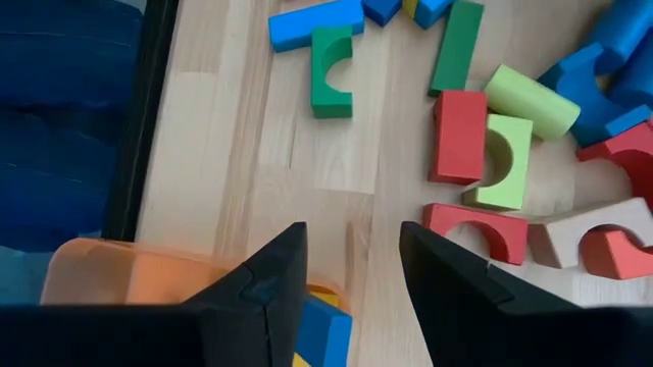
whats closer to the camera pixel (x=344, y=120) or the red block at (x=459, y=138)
The red block at (x=459, y=138).
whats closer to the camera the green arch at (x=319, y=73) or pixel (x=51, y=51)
The green arch at (x=319, y=73).
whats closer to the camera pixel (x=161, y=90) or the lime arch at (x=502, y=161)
The lime arch at (x=502, y=161).
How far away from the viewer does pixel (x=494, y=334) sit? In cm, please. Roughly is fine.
~6 cm.
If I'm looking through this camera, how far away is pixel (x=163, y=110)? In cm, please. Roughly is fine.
~28 cm.
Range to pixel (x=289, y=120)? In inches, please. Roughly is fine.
~10 in.
